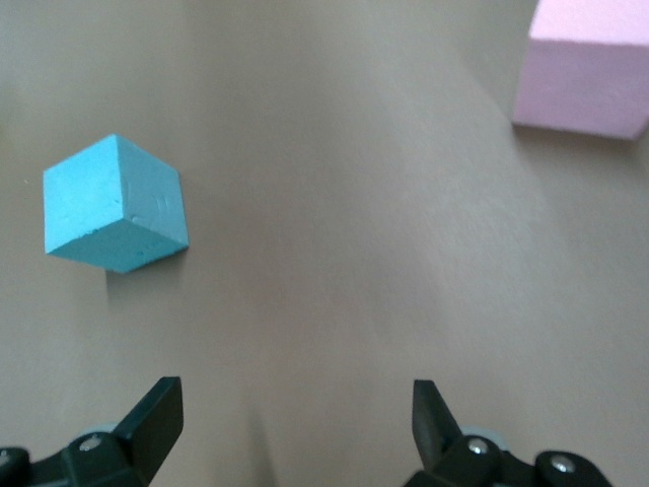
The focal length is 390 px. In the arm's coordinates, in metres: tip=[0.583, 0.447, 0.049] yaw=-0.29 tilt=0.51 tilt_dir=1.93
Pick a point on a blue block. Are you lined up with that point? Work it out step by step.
Blue block: pixel (112, 197)
Going straight down, the gripper lands at: (339, 381)
Gap right in the picture ≈ -0.116 m
Gap up in the picture ≈ 0.103 m
Picture right, in the arm's axes = (cos(yaw), sin(yaw)) = (cos(-0.29), sin(-0.29)) = (0.958, -0.286)
Picture up, in the arm's axes = (-sin(yaw), cos(yaw)) = (0.286, 0.958)
Move = gap right × picture right + gap up × picture up = -0.116 × (0.958, -0.286) + 0.103 × (0.286, 0.958) = (-0.082, 0.132) m
New position = tip + move = (0.583, 0.447) + (-0.082, 0.132) = (0.501, 0.579) m
Distance to move = √((-0.082)² + 0.132²) = 0.155 m
Lined up (within 0.02 m)? 0.155 ≥ 0.02, so no
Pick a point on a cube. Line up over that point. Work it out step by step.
Cube: pixel (584, 75)
Going straight down, the gripper lands at: (339, 381)
Gap right in the picture ≈ 0.131 m
Gap up in the picture ≈ 0.129 m
Picture right, in the arm's axes = (cos(yaw), sin(yaw)) = (cos(-0.29), sin(-0.29)) = (0.958, -0.286)
Picture up, in the arm's axes = (-sin(yaw), cos(yaw)) = (0.286, 0.958)
Move = gap right × picture right + gap up × picture up = 0.131 × (0.958, -0.286) + 0.129 × (0.286, 0.958) = (0.162, 0.086) m
New position = tip + move = (0.583, 0.447) + (0.162, 0.086) = (0.745, 0.533) m
Distance to move = √(0.162² + 0.086²) = 0.183 m
Already lined up (within 0.02 m)? 0.183 ≥ 0.02, so no
